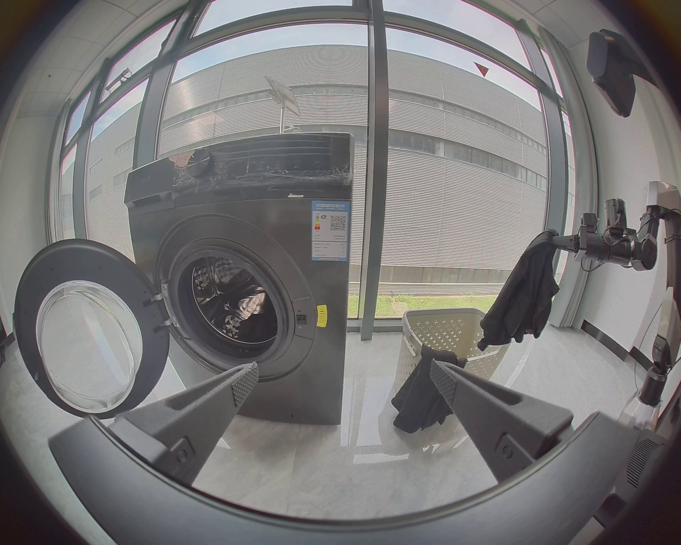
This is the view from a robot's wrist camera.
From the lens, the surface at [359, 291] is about 103.9 cm away.
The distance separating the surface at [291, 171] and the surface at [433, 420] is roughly 75.0 cm.
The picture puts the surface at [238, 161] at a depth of 28.2 cm.
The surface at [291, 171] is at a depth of 28.8 cm.
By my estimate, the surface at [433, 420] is 43.4 cm from the camera.
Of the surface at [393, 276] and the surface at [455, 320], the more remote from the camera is the surface at [393, 276].
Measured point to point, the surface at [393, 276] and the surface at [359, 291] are 21.5 cm apart.
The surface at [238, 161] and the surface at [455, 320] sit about 87.9 cm from each other.
